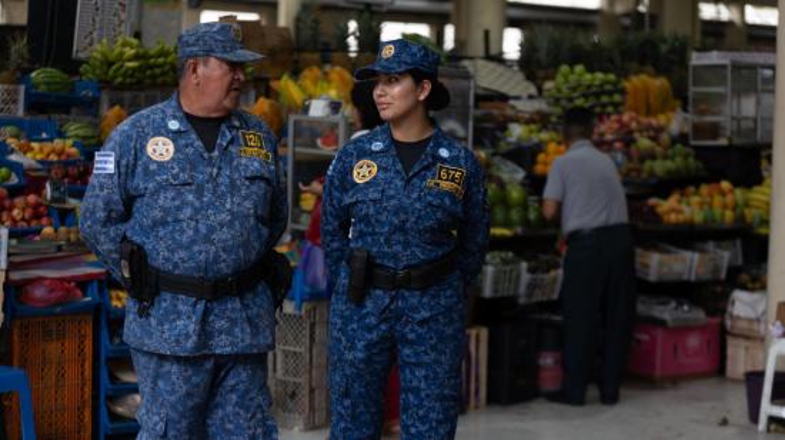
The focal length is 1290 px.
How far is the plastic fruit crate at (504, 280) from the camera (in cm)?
753.5
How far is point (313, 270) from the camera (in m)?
6.578
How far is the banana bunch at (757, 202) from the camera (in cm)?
926.6
